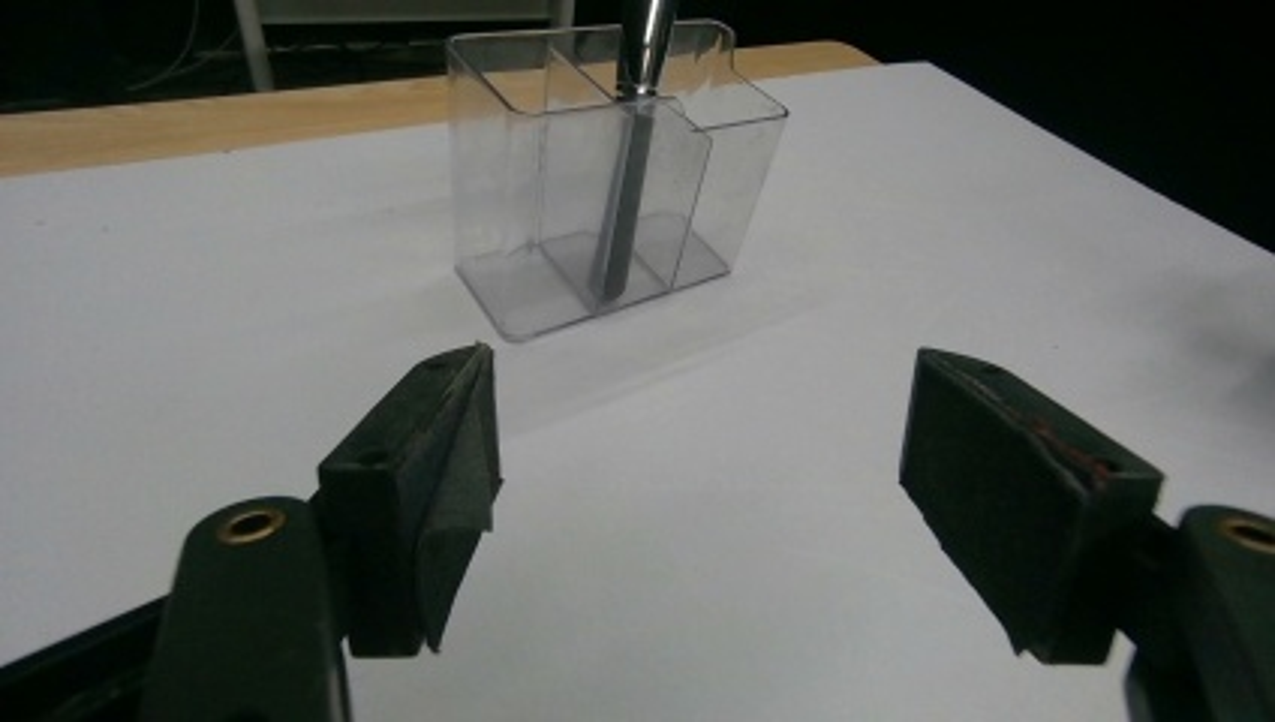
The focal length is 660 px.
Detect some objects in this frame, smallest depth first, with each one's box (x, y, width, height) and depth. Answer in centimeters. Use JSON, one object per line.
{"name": "clear plastic pen holder", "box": [448, 21, 340, 319], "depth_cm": 20.6}
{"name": "gray pen", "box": [595, 0, 82, 301], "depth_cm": 26.4}

